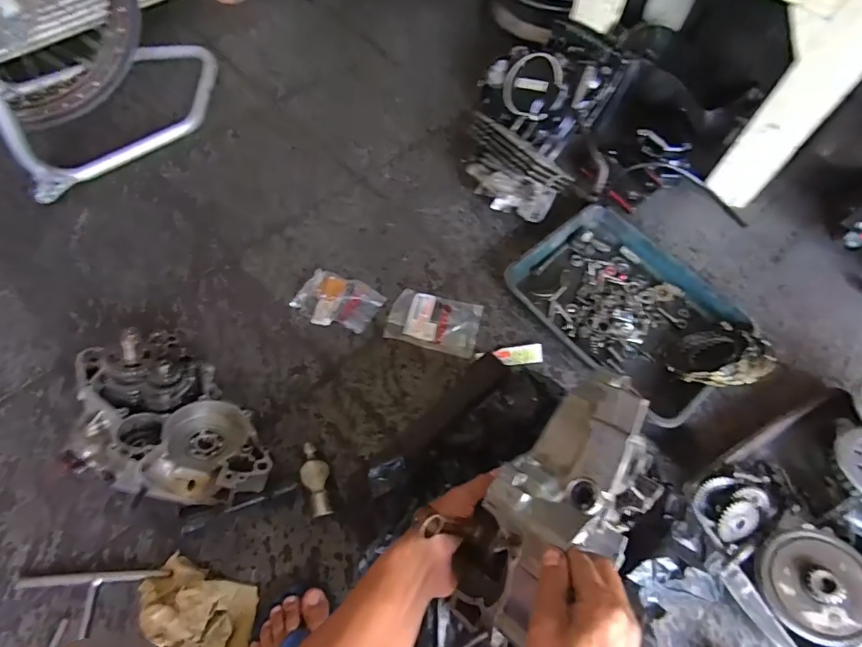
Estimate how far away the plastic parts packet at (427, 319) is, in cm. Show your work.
Endpoints: (389, 312), (478, 333)
Physical size ≈ 15.7 cm
Apparent size = √((478 − 389)² + (333 − 312)²) = 91 px
Focal length ≈ 450 px
Depth = focal length × physical size ÷ apparent size = 450 × 15.7 ÷ 91 = 77.6 cm
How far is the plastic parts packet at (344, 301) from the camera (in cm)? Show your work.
Endpoints: (307, 280), (368, 325)
Physical size ≈ 13.0 cm
Apparent size = √((368 − 307)² + (325 − 280)²) = 76 px
Depth = focal length × physical size ÷ apparent size = 450 × 13.0 ÷ 76 = 77.0 cm
